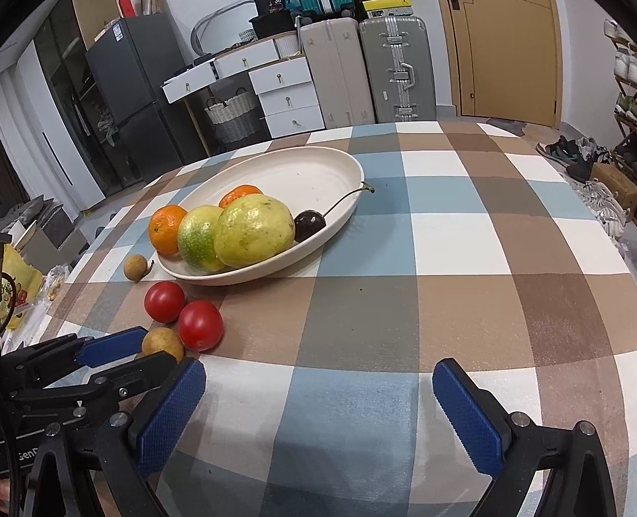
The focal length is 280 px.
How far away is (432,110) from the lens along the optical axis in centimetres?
176.8

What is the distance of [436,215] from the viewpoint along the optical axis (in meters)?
0.22

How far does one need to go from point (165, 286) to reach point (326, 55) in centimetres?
203.5

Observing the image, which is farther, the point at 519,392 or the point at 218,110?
the point at 218,110

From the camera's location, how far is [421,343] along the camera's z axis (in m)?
0.14

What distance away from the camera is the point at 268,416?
0.13m

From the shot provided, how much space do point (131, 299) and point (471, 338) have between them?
30.6 centimetres

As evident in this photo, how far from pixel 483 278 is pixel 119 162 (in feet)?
11.99

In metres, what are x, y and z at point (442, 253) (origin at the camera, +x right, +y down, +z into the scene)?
(0.090, -0.005, 0.187)

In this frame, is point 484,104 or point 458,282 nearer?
point 458,282

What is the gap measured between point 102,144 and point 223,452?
3704 mm

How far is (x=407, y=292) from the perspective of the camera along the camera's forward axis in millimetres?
171

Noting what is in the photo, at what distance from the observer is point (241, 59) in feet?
5.35

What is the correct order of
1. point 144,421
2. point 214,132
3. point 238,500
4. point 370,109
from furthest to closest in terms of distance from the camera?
point 214,132, point 370,109, point 238,500, point 144,421

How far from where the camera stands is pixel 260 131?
7.238 feet

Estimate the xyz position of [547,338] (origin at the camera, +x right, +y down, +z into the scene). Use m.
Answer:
(0.138, 0.044, 0.118)

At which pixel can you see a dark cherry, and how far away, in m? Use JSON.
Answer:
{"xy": [308, 224], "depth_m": 0.208}

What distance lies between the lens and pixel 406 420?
11.4 cm

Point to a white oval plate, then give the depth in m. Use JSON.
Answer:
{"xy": [307, 172], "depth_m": 0.316}
